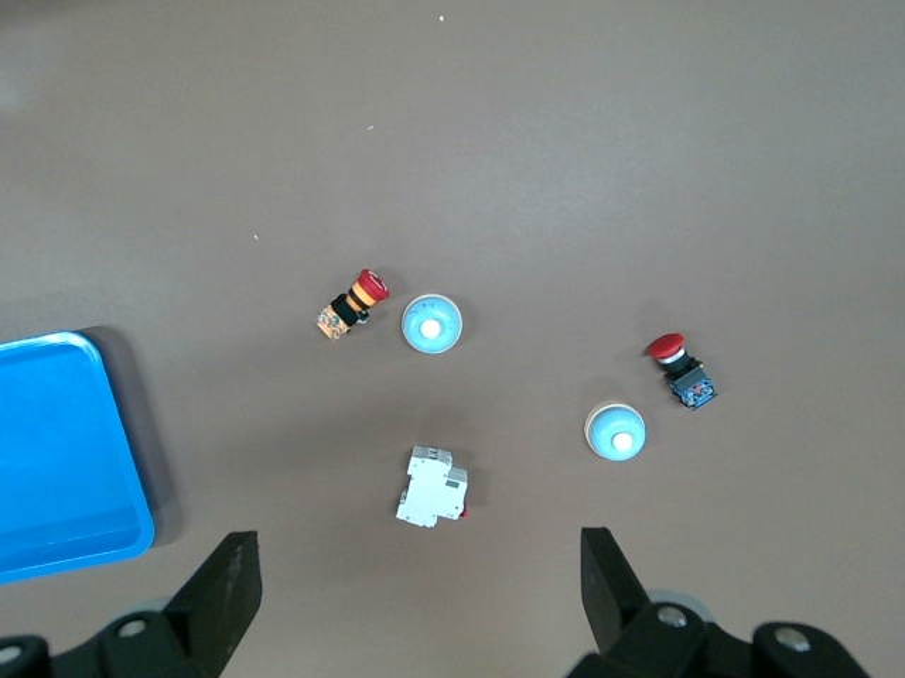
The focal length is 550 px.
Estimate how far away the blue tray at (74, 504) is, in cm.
62.3
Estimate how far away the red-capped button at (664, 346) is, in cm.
53.5
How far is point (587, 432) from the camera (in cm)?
59.9
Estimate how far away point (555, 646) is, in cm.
65.4
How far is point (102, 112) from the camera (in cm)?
56.3
